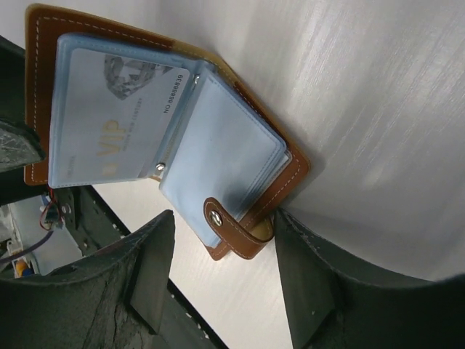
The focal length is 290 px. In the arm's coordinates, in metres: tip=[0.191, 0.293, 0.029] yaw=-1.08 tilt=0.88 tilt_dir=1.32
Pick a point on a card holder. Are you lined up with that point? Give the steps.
Card holder: at (225, 181)
Where the gripper would land, going straight down: (225, 215)
Offset right in the picture ≈ -0.008 m
Offset up in the picture ≈ 0.015 m
Picture right, in the arm's axes = (cos(yaw), sin(yaw)) = (cos(-1.08), sin(-1.08)) = (0.471, -0.882)
Picture up, in the arm's axes = (-sin(yaw), cos(yaw)) = (0.882, 0.471)
Move = offset right × picture right + offset up × picture up = -0.008 × (0.471, -0.882) + 0.015 × (0.882, 0.471) = (0.009, 0.014) m
Goal = tip + move = (0.191, 0.293) + (0.009, 0.014) = (0.200, 0.307) m
Distance to move = √(0.009² + 0.014²) = 0.017 m
Lined up (within 0.02 m)? 0.017 < 0.02, so yes
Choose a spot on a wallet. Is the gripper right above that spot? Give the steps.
Wallet: at (128, 103)
Where the gripper would land, going straight down: (225, 215)
Offset right in the picture ≈ -0.039 m
Offset up in the picture ≈ 0.056 m
Picture right, in the arm's axes = (cos(yaw), sin(yaw)) = (cos(-1.08), sin(-1.08)) = (0.471, -0.882)
Picture up, in the arm's axes = (-sin(yaw), cos(yaw)) = (0.882, 0.471)
Move = offset right × picture right + offset up × picture up = -0.039 × (0.471, -0.882) + 0.056 × (0.882, 0.471) = (0.031, 0.061) m
Goal = tip + move = (0.191, 0.293) + (0.031, 0.061) = (0.222, 0.354) m
Distance to move = √(0.031² + 0.061²) = 0.068 m
Lined up (within 0.02 m)? 0.068 ≥ 0.02, so no
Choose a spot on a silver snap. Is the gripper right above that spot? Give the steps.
Silver snap: at (215, 217)
Where the gripper would land, going straight down: (225, 215)
Offset right in the picture ≈ -0.005 m
Offset up in the picture ≈ -0.002 m
Picture right, in the arm's axes = (cos(yaw), sin(yaw)) = (cos(-1.08), sin(-1.08)) = (0.471, -0.882)
Picture up, in the arm's axes = (-sin(yaw), cos(yaw)) = (0.882, 0.471)
Move = offset right × picture right + offset up × picture up = -0.005 × (0.471, -0.882) + (-0.002) × (0.882, 0.471) = (-0.004, 0.003) m
Goal = tip + move = (0.191, 0.293) + (-0.004, 0.003) = (0.187, 0.296) m
Distance to move = √((-0.004)² + 0.003²) = 0.005 m
Lined up (within 0.02 m)? 0.005 < 0.02, so yes
